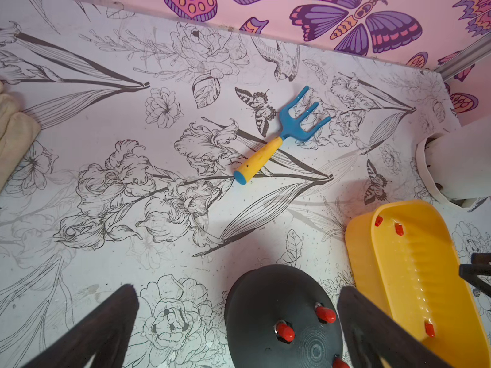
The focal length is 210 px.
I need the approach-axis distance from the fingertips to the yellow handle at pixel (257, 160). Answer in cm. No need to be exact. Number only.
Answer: 23
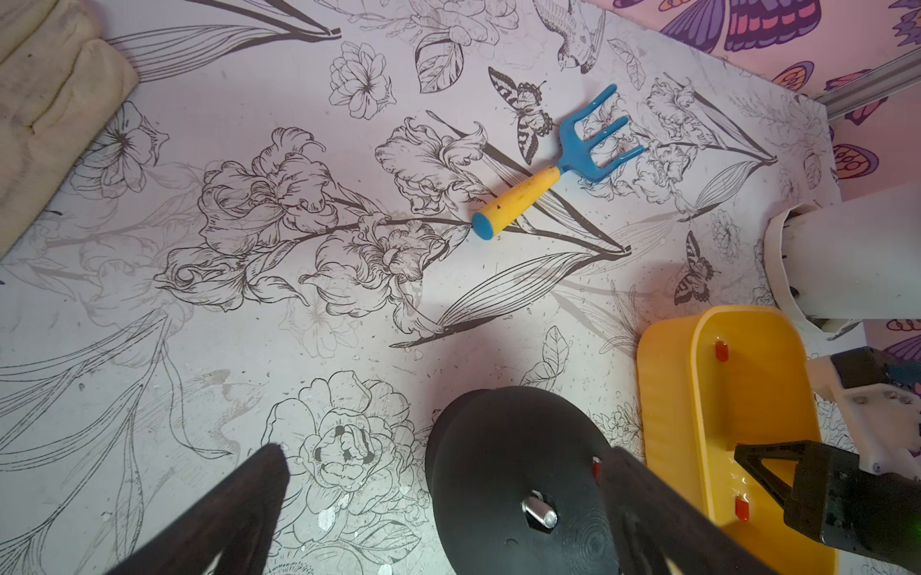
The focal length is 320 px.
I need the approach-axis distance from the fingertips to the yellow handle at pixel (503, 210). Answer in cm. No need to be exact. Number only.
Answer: 21
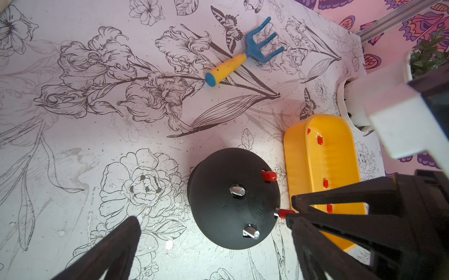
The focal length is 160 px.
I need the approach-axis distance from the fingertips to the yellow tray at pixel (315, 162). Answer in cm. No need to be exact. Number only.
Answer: 26
